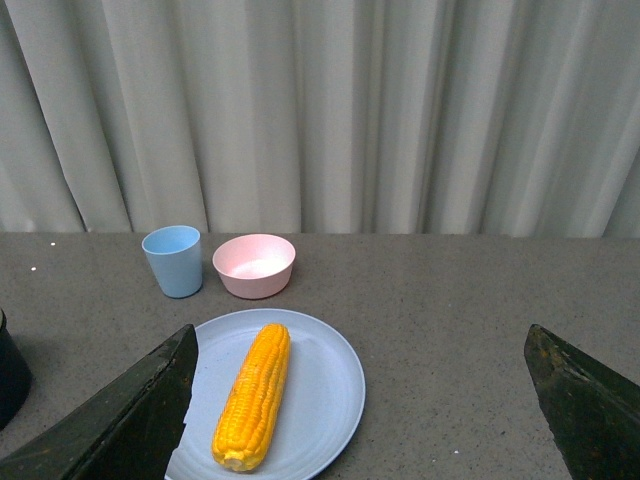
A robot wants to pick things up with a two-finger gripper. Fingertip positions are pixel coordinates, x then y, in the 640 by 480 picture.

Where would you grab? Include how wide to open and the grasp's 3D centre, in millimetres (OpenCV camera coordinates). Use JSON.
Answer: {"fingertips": [[141, 264], [207, 250]], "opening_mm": 90, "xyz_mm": [-204, 17, 559]}

